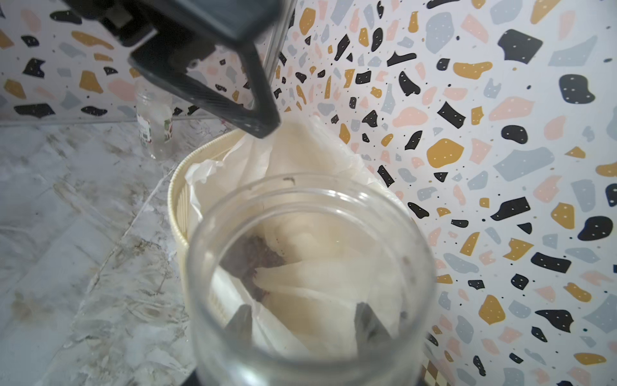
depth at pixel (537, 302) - 15.5 inches
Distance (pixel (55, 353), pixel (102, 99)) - 20.9 inches
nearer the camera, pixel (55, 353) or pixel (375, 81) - pixel (55, 353)
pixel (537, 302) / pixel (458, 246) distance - 5.6 inches
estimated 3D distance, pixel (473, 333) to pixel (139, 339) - 25.8 inches
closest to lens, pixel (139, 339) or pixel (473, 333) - pixel (139, 339)
